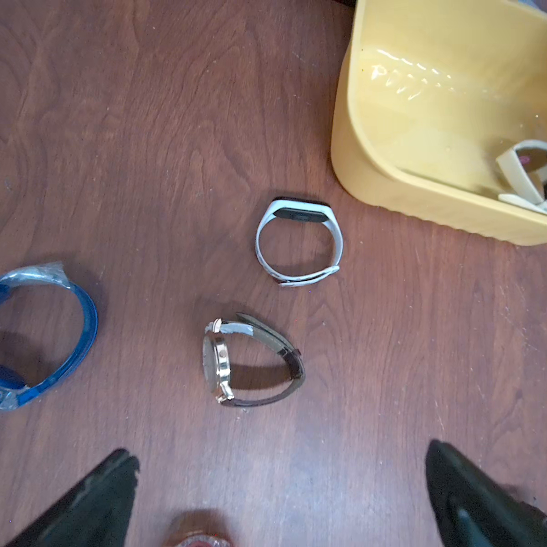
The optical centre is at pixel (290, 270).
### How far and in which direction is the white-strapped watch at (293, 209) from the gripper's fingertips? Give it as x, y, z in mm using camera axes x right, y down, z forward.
5, -98, 133

